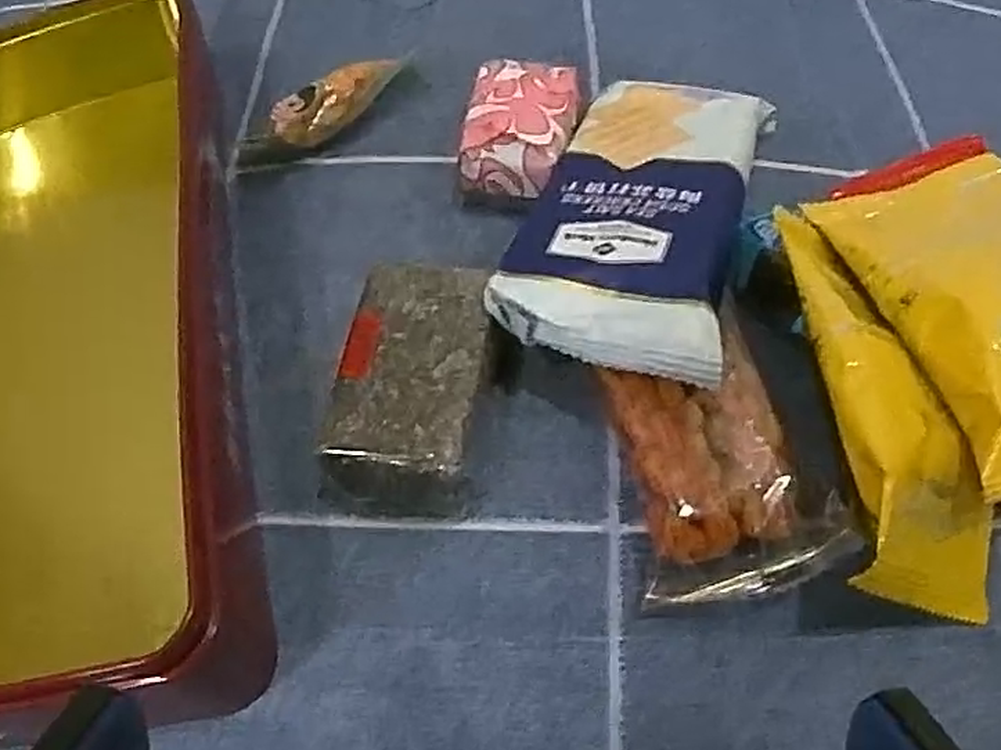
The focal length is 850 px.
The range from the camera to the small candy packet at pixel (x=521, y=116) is 9.6 inches.
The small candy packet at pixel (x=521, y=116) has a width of 1.3 inches.
